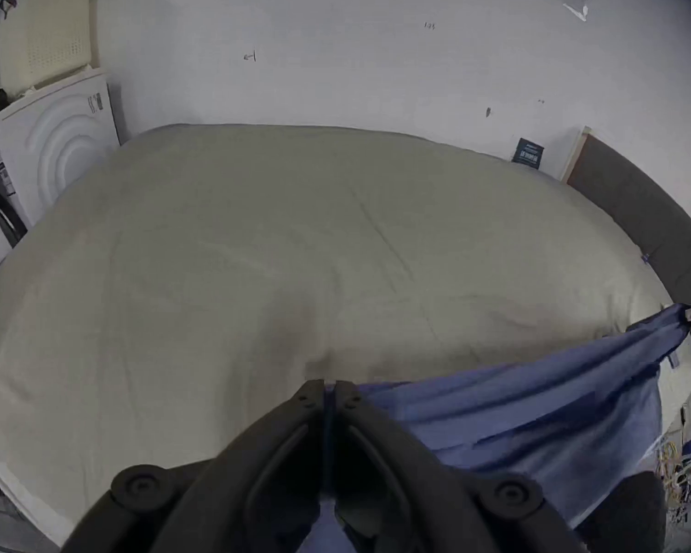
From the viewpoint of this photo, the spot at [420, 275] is 13.9 inches away.
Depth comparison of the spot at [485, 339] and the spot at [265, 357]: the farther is the spot at [485, 339].
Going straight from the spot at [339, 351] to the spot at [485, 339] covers 7.3 inches.
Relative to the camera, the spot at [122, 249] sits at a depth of 12.1 inches.
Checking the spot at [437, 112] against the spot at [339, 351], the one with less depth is the spot at [339, 351].
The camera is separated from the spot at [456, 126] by 36.0 inches.
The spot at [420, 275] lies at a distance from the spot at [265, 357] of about 9.0 inches.
